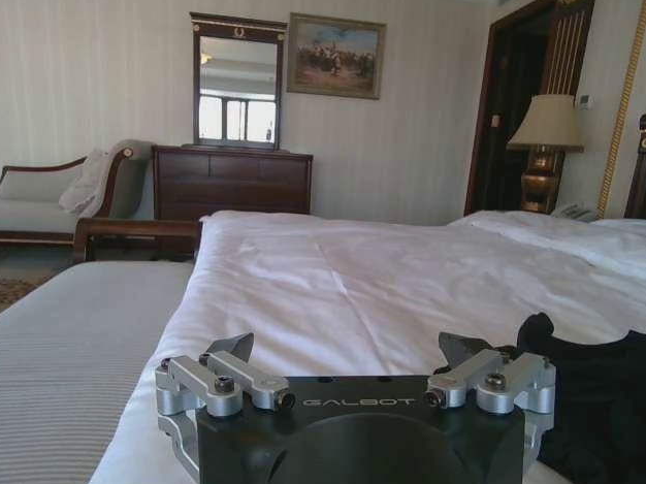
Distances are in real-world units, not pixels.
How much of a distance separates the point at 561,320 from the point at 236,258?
0.71 metres

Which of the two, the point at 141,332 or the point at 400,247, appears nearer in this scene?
the point at 141,332

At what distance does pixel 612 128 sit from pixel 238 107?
259.2 centimetres

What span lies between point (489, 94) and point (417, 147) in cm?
75.4

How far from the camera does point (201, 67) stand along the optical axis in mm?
3211

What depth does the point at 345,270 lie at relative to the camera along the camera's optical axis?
89.4cm

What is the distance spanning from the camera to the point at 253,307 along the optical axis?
672mm

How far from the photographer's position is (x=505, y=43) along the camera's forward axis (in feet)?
11.30

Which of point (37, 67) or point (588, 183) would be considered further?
point (37, 67)

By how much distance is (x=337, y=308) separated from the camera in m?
0.68

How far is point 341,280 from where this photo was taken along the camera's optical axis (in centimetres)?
81.7

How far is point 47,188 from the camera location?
3.10 meters

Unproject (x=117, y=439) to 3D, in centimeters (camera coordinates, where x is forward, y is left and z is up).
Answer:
(37.8, 19.4, -18.6)

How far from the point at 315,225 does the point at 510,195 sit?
2.86 meters

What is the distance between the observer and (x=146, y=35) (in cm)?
314.6

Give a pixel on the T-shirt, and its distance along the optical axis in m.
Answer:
(602, 396), 0.351 m

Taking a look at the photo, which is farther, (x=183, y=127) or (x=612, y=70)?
(x=183, y=127)

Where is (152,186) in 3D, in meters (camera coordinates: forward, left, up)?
(3.248, 1.362, 0.444)
